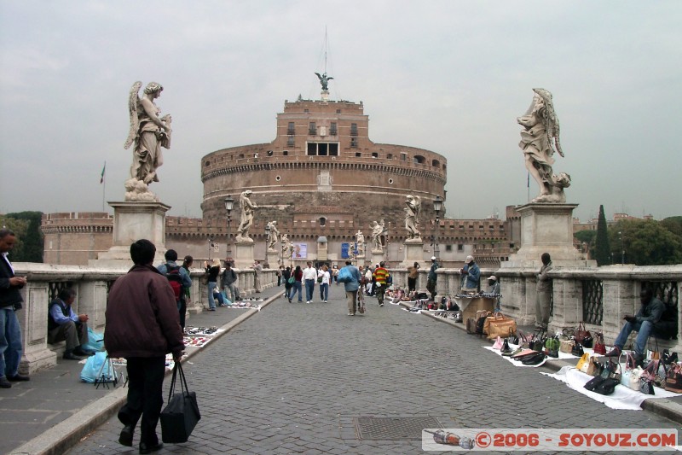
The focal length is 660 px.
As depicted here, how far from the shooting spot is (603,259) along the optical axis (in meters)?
64.0

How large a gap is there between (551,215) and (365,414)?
7.05 meters

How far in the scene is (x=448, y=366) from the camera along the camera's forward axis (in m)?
7.77

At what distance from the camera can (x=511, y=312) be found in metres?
12.0

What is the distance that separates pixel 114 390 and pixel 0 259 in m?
1.52

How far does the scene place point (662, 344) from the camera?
6945mm

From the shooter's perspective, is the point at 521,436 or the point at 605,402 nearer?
the point at 521,436

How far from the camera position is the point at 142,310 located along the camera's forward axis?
438 centimetres

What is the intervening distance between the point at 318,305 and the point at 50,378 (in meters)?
14.0

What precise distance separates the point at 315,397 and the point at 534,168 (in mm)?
7200

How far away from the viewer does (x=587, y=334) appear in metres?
8.27

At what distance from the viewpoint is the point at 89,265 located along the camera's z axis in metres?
10.9

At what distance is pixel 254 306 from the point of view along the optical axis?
1772cm

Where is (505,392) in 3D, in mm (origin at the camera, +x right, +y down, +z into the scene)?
(1562, 1566, 6258)

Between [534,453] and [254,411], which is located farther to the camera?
[254,411]

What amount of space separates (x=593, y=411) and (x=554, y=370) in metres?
2.01

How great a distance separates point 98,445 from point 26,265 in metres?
3.04

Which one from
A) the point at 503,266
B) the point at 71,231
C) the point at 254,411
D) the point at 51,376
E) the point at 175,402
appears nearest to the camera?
the point at 175,402

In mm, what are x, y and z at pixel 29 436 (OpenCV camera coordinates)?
(-2057, 1379, 4340)

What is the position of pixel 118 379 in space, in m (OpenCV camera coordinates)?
(-2.14, 1.46, 6.31)

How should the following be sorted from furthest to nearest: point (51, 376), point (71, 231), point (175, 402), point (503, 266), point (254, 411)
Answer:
point (71, 231), point (503, 266), point (51, 376), point (254, 411), point (175, 402)

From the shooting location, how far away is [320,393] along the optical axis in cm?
614

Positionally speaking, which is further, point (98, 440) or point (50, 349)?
point (50, 349)
